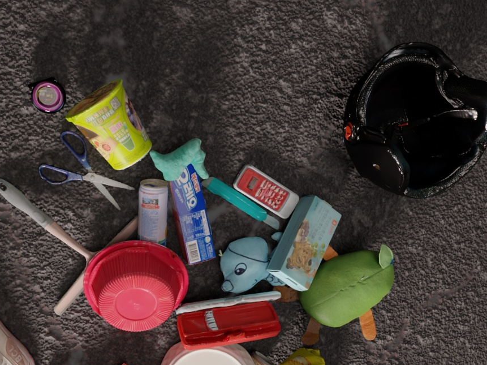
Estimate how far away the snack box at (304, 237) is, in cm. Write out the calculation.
Edge pixels: (325, 201), (286, 284)
Real span across the line of sight ≈ 17.8 cm
Apparent span = √((325 - 286)² + (284 - 201)²) = 92 px
Focal length ≈ 520 px
Depth = focal length × real span / apparent span = 520 × 17.8 / 92 = 100.6 cm
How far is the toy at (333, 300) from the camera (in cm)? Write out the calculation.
Edge pixels: (273, 288), (391, 288)
Real span across the line of sight ≈ 23.5 cm
Apparent span = 391 - 273 = 118 px
Depth = focal length × real span / apparent span = 520 × 23.5 / 118 = 103.6 cm
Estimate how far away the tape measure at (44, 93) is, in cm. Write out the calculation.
Edge pixels: (43, 79), (53, 113)
Real span across the line of sight ≈ 5.9 cm
Apparent span = √((53 - 43)² + (113 - 79)²) = 35 px
Depth = focal length × real span / apparent span = 520 × 5.9 / 35 = 87.7 cm
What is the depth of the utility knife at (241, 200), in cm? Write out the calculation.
Edge pixels: (204, 179), (279, 225)
Real span across the line of sight ≈ 17.0 cm
Apparent span = √((279 - 204)² + (225 - 179)²) = 88 px
Depth = focal length × real span / apparent span = 520 × 17.0 / 88 = 100.5 cm
